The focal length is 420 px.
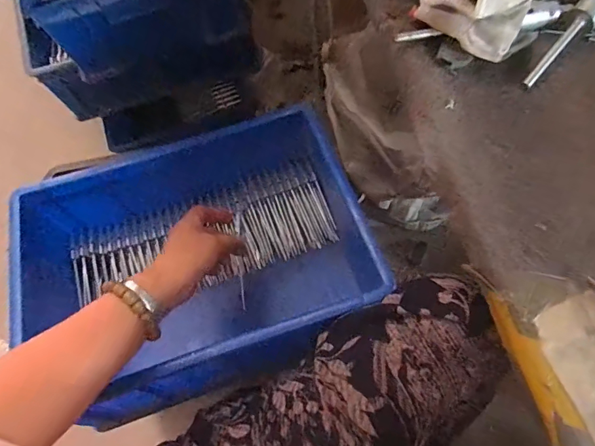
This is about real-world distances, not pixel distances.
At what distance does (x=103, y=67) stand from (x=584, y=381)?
789 mm

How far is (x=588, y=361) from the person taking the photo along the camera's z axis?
10.06 inches

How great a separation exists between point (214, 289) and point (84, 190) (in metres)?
0.214

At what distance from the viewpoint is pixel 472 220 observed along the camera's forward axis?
29.9 centimetres

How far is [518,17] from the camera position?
325 mm

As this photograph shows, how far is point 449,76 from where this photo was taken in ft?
1.134

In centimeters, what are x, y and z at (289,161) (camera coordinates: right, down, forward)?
(-0.8, -8.9, 62.7)

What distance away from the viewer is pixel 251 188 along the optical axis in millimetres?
632

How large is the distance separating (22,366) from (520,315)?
1.257ft

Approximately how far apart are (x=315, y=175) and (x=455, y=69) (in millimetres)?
306

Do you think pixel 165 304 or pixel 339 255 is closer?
pixel 165 304

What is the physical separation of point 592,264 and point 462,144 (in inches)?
5.08

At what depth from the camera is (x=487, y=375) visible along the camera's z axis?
1.176ft

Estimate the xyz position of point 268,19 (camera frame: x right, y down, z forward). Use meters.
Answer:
(-0.075, -0.576, 1.249)

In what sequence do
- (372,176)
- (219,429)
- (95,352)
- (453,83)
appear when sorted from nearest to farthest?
1. (453,83)
2. (95,352)
3. (219,429)
4. (372,176)

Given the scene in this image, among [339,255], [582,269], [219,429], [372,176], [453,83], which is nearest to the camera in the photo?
[582,269]

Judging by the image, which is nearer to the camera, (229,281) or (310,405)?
(310,405)

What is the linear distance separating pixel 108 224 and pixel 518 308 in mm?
537

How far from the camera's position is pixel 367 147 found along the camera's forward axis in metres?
0.827

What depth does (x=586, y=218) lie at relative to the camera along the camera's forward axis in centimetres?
29.8

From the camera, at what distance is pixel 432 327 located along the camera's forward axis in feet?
1.200

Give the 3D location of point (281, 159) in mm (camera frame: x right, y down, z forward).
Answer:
(-20, -91, 627)

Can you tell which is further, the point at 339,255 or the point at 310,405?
the point at 339,255
